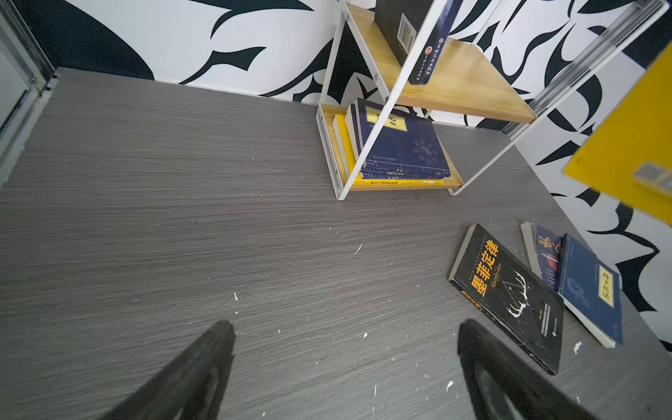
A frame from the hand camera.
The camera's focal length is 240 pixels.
camera-to-black book at [509, 294] distance: 42.9 cm
closer to viewer the surface at [618, 388] vs the shelf at [457, 86]: The shelf at [457, 86]
camera distance the surface at [540, 312] minus the surface at [115, 348]: 19.4 cm
the desk at [182, 218] z distance from camera: 32.0 cm
depth of the surface at [451, 40]: 43.3 cm
